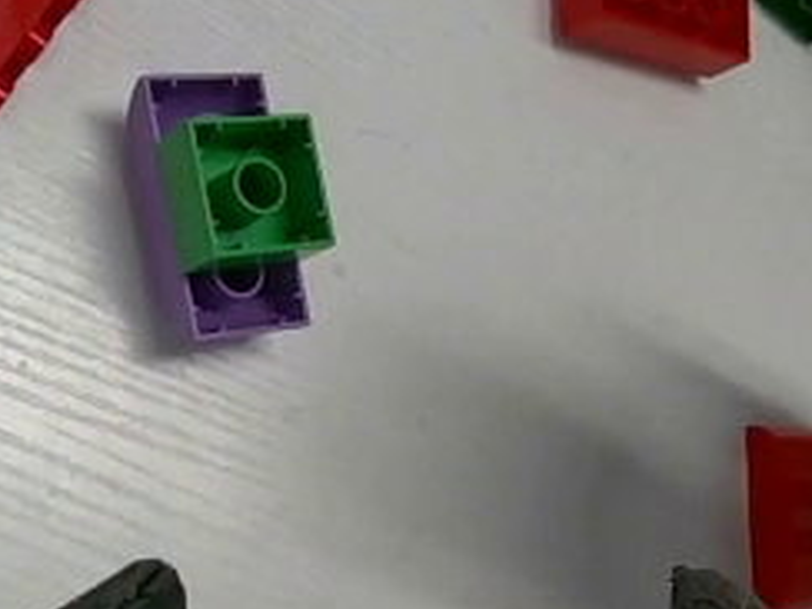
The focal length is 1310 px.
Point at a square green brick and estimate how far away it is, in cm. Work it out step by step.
Position in the image: (241, 171)
Edge pixels: (167, 201), (321, 173)
Apparent size = sqrt((321 - 167)^2 + (201 - 173)^2) = 157 px
True size: about 3.6 cm
Depth = focal length * true size / apparent size = 1310 * 3.6 / 157 = 30.0 cm
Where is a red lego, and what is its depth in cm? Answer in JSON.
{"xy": [647, 1], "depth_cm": 39.8}
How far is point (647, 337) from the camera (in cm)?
41.5
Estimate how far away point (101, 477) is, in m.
0.313
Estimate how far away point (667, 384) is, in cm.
41.8
